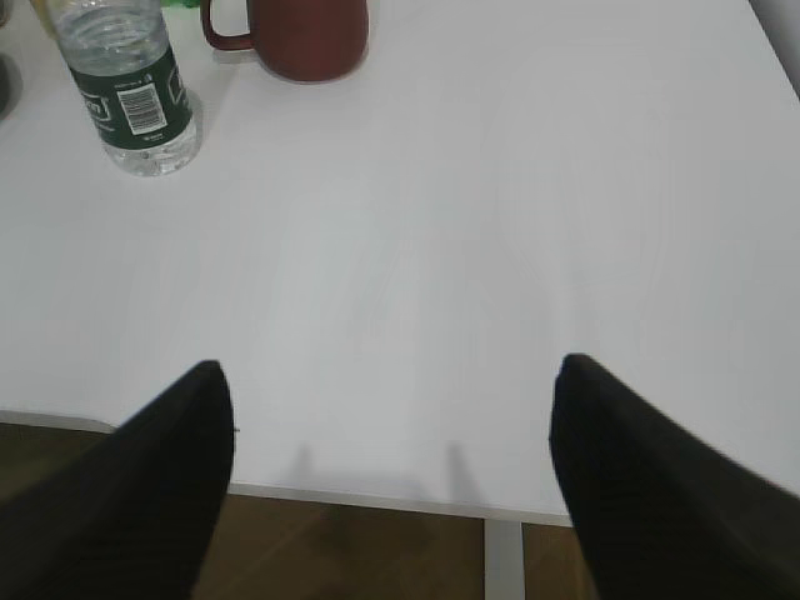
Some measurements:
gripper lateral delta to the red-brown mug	1.9 inches left
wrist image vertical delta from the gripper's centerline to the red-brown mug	1.9 inches up
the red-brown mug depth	14.7 inches
